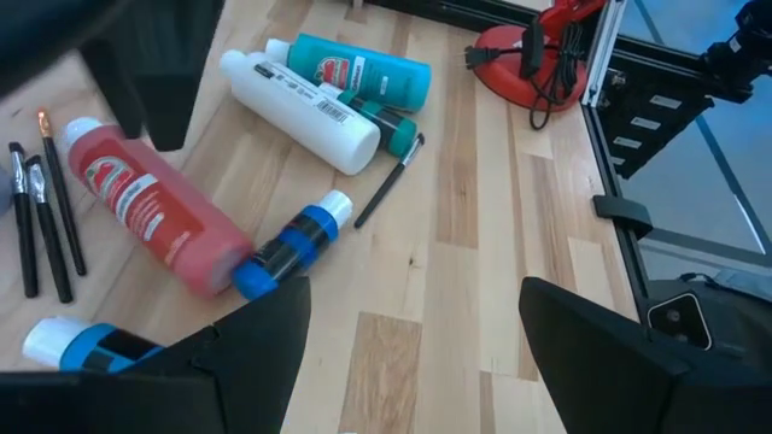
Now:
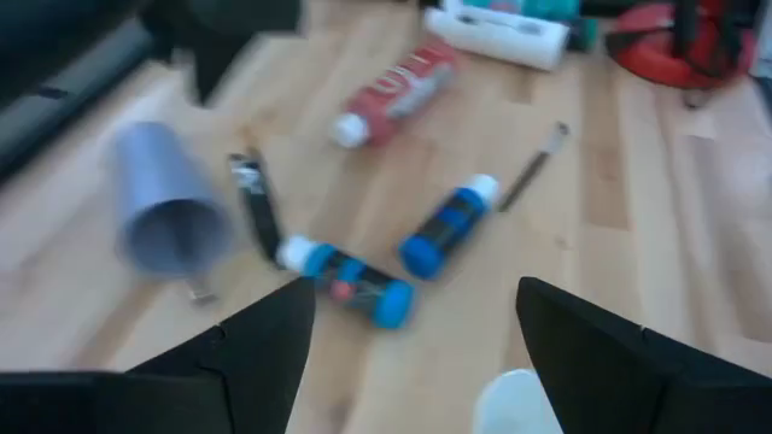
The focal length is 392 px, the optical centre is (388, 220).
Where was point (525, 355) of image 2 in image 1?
[367, 388]
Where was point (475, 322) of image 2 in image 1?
[317, 355]
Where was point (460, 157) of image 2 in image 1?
[315, 164]
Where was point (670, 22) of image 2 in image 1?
[521, 45]
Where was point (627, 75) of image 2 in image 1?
[484, 89]
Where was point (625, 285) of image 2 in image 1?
[468, 305]
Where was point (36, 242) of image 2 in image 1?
out of view
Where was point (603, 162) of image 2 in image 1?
[458, 177]
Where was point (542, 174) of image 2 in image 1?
[398, 187]
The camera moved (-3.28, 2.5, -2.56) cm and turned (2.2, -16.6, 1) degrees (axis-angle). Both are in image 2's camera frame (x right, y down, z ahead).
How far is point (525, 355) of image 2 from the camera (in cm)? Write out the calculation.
Same point in image 1: (367, 388)
Lens distortion: small
Without the rotation = (367, 388) rotated by (-2.2, 16.6, -1) degrees = (486, 411)
Parallax in y = 411 − 355 = 56 px
Pixels from centre = 411 − 220 = 191 px
Depth = (focal length × move down − pixels from centre × move ahead) ÷ parallax = (392 × 2.5 − 191 × (-2.56)) ÷ 56 = (980 − (-488.96)) ÷ 56 = 1468.96 ÷ 56 = 26.2 cm
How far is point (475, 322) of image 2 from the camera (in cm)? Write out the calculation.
Same point in image 1: (317, 355)
Lens distortion: small
Without the rotation = (317, 355) rotated by (-2.2, 16.6, -1) degrees = (434, 371)
Parallax in y = 371 − 322 = 49 px
Pixels from centre = 371 − 220 = 151 px
Depth = (focal length × move down − pixels from centre × move ahead) ÷ parallax = (392 × 2.5 − 151 × (-2.56)) ÷ 49 = (980 − (-386.56)) ÷ 49 = 1366.56 ÷ 49 = 27.9 cm
